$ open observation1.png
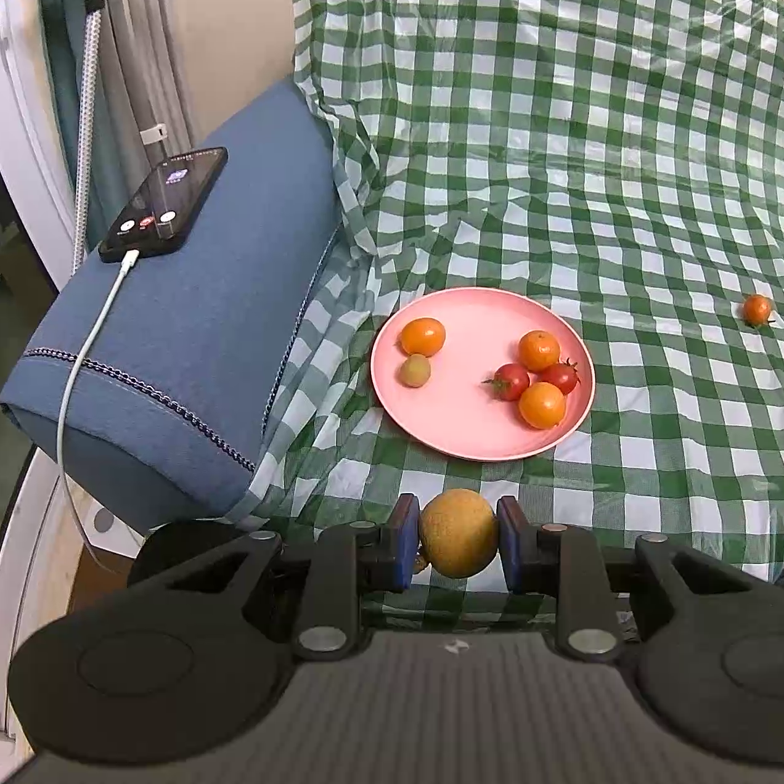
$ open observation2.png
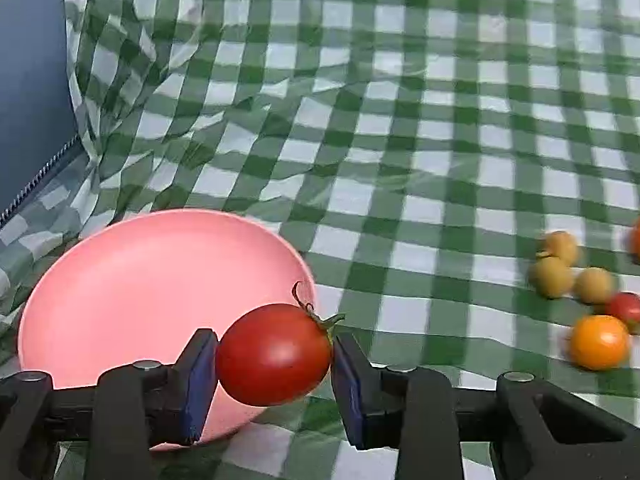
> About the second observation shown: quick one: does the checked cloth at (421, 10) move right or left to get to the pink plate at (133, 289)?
left
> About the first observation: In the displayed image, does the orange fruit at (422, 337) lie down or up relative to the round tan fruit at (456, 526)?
up
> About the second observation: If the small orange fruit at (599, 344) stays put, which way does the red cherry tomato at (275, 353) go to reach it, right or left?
right
